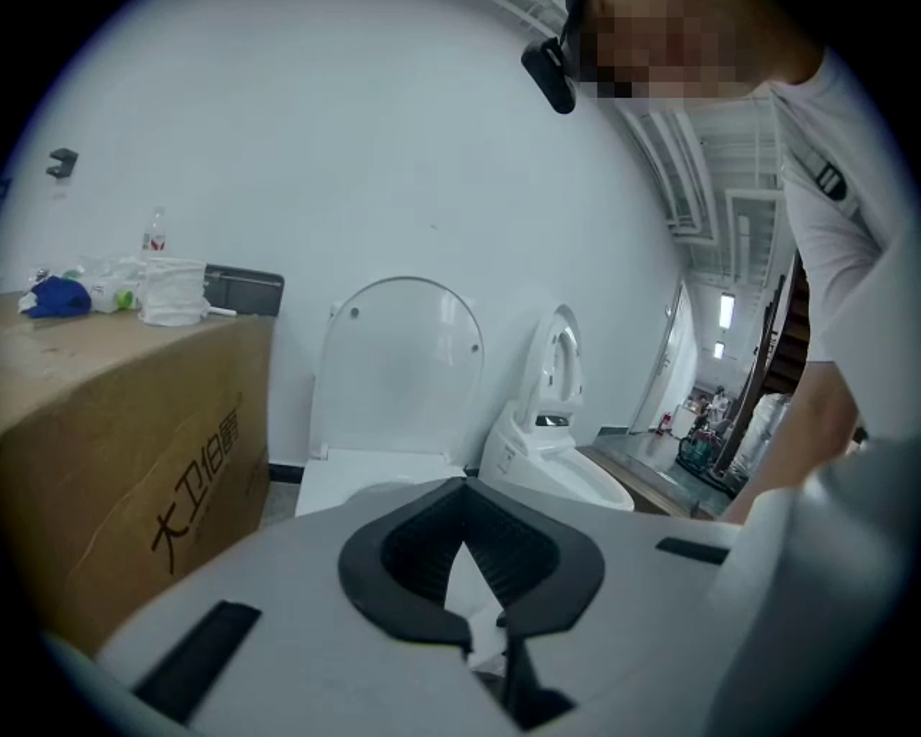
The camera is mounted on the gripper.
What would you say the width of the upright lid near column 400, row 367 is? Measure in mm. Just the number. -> 352
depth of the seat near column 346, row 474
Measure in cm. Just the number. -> 36.7
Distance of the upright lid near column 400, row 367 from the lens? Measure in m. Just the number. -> 0.443
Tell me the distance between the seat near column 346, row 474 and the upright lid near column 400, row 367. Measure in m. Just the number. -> 0.240
